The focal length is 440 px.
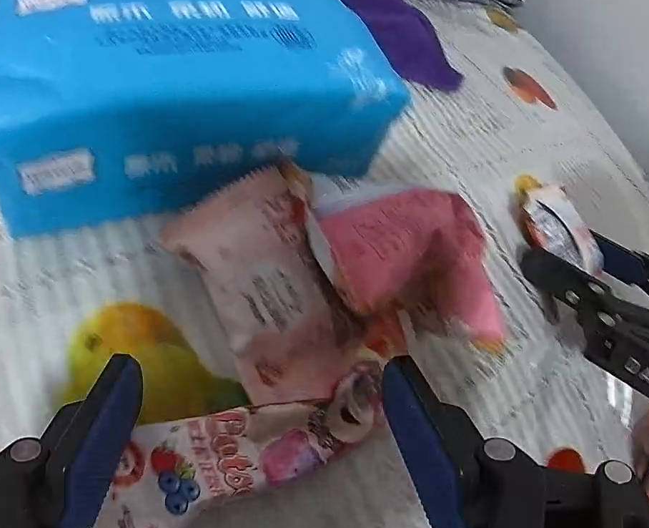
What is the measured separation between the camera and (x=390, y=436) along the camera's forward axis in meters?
0.15

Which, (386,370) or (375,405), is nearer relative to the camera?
(386,370)

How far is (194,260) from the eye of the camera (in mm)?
137

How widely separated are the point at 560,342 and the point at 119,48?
0.771ft

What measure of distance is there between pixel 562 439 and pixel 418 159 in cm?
16.4

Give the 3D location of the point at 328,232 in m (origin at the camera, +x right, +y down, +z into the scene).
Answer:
(0.001, -0.009, 0.122)

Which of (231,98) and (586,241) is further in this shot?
(586,241)

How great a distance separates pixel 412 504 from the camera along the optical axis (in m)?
0.14

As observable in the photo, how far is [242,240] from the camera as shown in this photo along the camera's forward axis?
140 millimetres

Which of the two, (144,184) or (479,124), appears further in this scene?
(479,124)

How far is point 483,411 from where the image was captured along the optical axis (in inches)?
6.61

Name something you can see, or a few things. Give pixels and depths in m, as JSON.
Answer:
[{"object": "berry-print packet", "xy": [213, 461], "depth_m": 0.111}]

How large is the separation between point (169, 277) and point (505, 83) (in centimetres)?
32.4

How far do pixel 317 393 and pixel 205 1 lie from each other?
0.471 feet

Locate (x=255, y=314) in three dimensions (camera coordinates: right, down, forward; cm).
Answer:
(-2.1, 1.6, 13.6)

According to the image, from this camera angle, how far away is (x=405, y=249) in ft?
0.40

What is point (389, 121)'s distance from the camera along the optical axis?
0.17 m

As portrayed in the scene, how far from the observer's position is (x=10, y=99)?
3.69 inches
